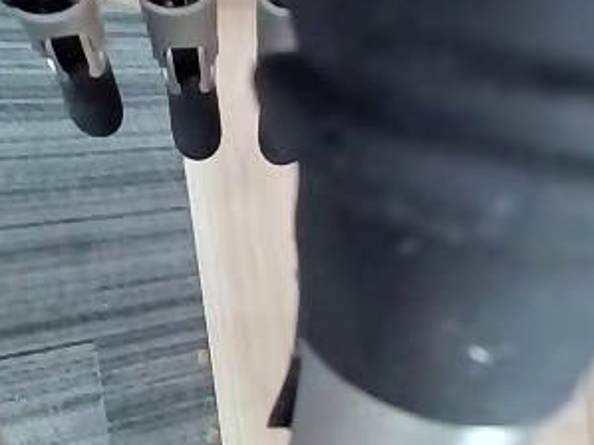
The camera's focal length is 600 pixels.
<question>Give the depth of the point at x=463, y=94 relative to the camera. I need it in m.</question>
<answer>It's about 0.042 m away.</answer>
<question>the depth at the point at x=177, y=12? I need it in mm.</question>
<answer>130 mm.</answer>
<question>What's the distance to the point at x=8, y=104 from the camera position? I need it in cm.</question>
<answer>The point at x=8, y=104 sits about 56.3 cm away.</answer>
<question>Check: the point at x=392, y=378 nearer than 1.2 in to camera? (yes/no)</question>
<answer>No</answer>
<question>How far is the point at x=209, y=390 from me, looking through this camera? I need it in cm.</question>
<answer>Its depth is about 64.0 cm.</answer>
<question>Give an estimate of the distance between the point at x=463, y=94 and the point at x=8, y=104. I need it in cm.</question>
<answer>approx 60.2 cm</answer>
